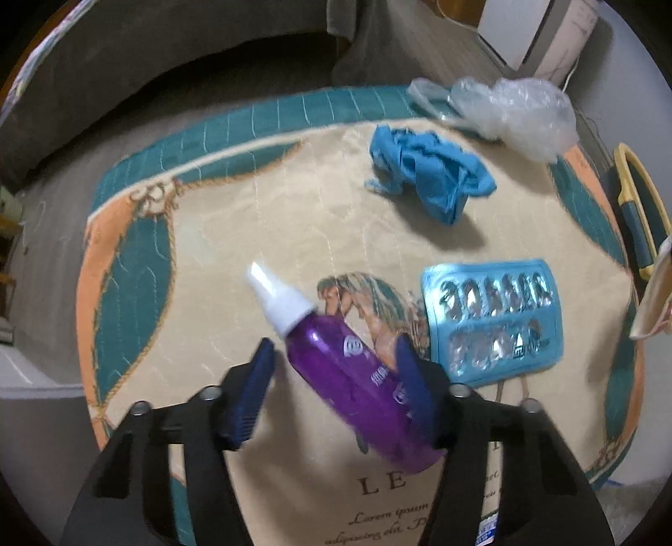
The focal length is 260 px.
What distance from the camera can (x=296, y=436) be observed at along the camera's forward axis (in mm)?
117

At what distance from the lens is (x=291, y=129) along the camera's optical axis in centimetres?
15.3

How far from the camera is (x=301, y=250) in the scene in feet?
0.462

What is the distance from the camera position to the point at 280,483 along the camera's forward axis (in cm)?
10.8

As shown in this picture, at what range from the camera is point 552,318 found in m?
0.121

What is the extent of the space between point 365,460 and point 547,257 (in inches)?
6.90

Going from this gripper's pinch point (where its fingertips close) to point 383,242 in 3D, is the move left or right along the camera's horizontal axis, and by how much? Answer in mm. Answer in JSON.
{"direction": "right", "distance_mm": 26}

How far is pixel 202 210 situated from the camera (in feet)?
0.475

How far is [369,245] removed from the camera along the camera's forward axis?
14.2 cm

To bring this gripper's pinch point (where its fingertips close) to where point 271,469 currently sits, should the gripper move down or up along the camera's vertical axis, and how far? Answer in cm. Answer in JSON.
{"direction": "down", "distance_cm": 7.1}

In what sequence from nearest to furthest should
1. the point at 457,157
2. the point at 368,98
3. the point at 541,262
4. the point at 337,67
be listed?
the point at 457,157 < the point at 541,262 < the point at 368,98 < the point at 337,67

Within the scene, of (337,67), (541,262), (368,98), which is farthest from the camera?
(337,67)

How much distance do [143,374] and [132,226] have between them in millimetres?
103

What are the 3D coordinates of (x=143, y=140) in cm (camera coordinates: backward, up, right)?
(-46.8, 36.1, -51.0)

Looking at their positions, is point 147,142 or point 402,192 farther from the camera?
point 147,142

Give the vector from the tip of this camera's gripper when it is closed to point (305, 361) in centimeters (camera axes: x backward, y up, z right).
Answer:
(2.6, -0.1, -1.3)

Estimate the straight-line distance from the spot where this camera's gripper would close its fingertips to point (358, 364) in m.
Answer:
0.030

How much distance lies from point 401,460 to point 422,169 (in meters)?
0.135

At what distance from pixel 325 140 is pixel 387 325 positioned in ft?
0.397

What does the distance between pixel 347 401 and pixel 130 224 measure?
0.184 metres

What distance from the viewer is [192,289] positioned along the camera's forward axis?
0.444ft

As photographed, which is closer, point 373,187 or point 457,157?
point 457,157

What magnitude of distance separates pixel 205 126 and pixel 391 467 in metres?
0.260

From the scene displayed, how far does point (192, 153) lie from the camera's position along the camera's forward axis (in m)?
0.150

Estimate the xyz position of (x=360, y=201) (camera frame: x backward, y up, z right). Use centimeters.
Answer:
(-14.7, 4.5, 1.4)

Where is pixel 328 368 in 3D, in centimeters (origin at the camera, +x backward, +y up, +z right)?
(-10.1, -3.7, -0.3)

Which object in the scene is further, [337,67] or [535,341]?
[337,67]
